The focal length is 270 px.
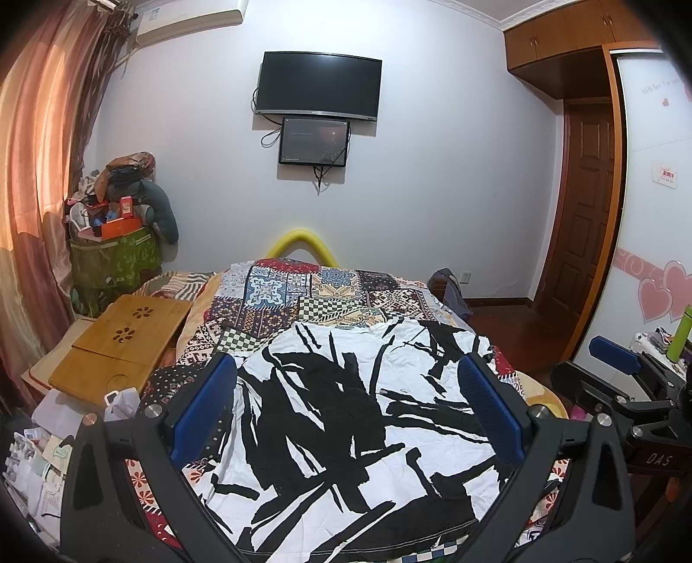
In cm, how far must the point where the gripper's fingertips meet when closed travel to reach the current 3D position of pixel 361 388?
33.7

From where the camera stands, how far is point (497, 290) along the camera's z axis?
2135 millimetres

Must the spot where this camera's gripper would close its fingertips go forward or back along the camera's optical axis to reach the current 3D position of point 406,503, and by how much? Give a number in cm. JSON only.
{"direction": "forward", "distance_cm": 6.4}

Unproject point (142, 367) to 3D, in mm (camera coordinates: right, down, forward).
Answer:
(-505, 216, 484)

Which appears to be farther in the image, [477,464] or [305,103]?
[305,103]

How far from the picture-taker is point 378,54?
1271 mm

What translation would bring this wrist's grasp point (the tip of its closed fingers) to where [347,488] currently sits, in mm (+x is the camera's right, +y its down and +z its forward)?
(0, 187, 89)

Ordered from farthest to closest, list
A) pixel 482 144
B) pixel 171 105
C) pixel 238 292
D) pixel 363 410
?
pixel 482 144 > pixel 171 105 > pixel 238 292 > pixel 363 410

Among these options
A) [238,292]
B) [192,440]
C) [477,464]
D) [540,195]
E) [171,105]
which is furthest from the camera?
[540,195]

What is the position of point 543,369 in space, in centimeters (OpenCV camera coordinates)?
(132.4, 60.3, 135.9)

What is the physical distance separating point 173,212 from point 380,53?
5.694 feet

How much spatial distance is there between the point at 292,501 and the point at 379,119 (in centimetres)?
178.9

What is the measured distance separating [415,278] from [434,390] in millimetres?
1546

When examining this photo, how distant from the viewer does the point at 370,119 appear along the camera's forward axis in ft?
4.555

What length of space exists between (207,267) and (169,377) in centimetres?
141.6

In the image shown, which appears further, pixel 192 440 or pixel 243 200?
pixel 243 200

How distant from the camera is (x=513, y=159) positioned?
1683mm

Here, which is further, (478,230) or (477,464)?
(478,230)

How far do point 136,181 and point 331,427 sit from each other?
5.478 feet

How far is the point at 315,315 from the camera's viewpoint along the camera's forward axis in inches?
29.82

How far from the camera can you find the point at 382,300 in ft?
2.893

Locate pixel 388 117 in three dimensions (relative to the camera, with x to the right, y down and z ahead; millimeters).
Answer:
(262, -1032, 1460)

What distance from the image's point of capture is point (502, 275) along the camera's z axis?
2084 mm

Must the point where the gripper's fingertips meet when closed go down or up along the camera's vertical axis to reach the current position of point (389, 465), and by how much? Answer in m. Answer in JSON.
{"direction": "down", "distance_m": 0.181}

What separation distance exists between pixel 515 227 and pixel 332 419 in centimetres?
224.7

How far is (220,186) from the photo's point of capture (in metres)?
1.469

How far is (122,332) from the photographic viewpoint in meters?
0.567
